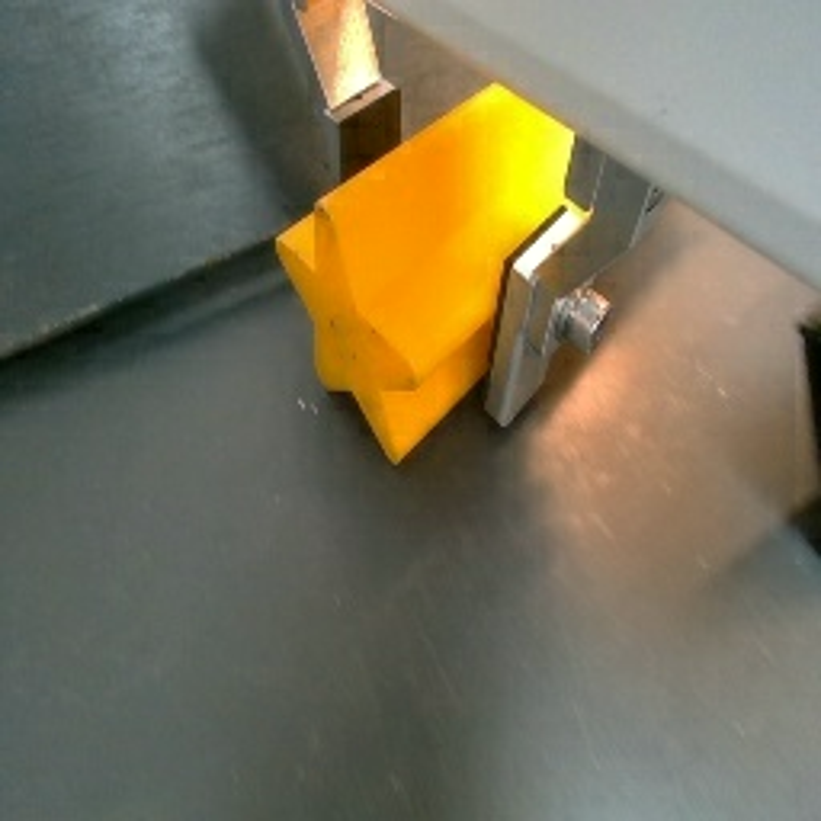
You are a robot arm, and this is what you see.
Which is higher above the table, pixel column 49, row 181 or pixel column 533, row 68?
Pixel column 533, row 68

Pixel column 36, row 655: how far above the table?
0.0 in

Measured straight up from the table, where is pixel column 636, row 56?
3.4 in

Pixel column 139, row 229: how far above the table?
0.8 in

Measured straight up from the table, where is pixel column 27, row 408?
0.0 in

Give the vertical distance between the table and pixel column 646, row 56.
3.4 in

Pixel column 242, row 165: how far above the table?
1.0 in

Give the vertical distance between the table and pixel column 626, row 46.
3.4 in

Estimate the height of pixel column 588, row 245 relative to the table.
1.9 in

